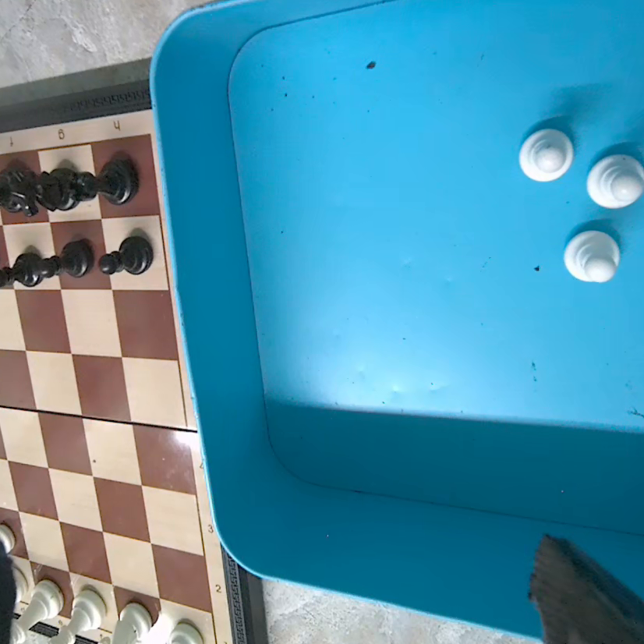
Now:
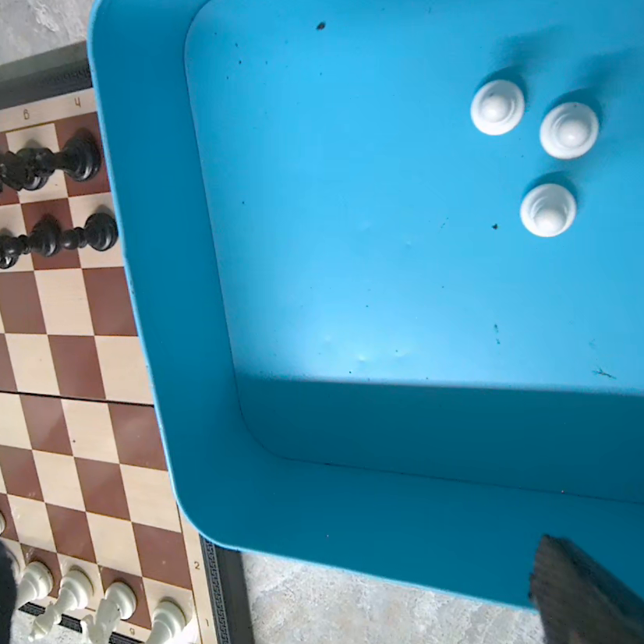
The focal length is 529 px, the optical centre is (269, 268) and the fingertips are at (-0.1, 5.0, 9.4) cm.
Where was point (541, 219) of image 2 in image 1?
[592, 267]
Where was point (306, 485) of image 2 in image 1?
[336, 512]
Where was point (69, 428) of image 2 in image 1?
[89, 448]
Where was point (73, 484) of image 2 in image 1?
[91, 504]
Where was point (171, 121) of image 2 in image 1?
[217, 148]
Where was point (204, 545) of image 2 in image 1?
[227, 568]
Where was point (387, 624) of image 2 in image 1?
out of view
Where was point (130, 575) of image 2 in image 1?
[147, 596]
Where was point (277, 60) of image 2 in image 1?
[324, 95]
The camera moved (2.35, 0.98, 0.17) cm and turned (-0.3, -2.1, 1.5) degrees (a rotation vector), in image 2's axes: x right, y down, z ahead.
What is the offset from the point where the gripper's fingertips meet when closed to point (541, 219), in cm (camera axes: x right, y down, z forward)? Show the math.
In image 1: (592, 267)
Lens distortion: small
With the camera's turn undone = (592, 267) rotated by (0.3, 2.1, -1.5) degrees = (619, 255)
Parallax in x = 619 - 541 = 78 px
Pixels from centre = 619 - 269 = 350 px
Depth = (focal length * move right - pixels from centre * move ahead) / parallax = (529 * 2.35 - 350 * 0.17) / 78 = (1243.15 - 59.5) / 78 = 1183.65 / 78 = 15.2 cm
Right of the camera = (x - centre x) * depth / focal length = (541 - 269) * 15.2 / 529 = 7.8 cm
Down from the camera = (y - centre y) * depth / focal length = (219 - 268) * 15.2 / 529 = -1.4 cm
From the fingertips = (right, down, depth) - fingertips = (7.8, -1.4, 15.2) - (-0.1, 5.0, 9.4) = (7.9, -6.4, 5.8) cm
Between the fingers? no
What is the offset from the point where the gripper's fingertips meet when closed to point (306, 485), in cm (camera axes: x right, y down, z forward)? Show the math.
In image 1: (336, 512)
Lens distortion: small
With the camera's turn undone = (336, 512) rotated by (0.3, 2.1, -1.5) degrees = (362, 508)
Parallax in x = 362 - 306 = 56 px
Pixels from centre = 362 - 269 = 93 px
Depth = (focal length * move right - pixels from centre * move ahead) / parallax = (529 * 2.35 - 93 * 0.17) / 56 = (1243.15 - 15.81) / 56 = 1227.34 / 56 = 21.9 cm
Right of the camera: about 1.5 cm
Down from the camera: about 8.4 cm
From the fingertips = (right, down, depth) - fingertips = (1.5, 8.4, 21.9) - (-0.1, 5.0, 9.4) = (1.6, 3.4, 12.5) cm
Between the fingers? no
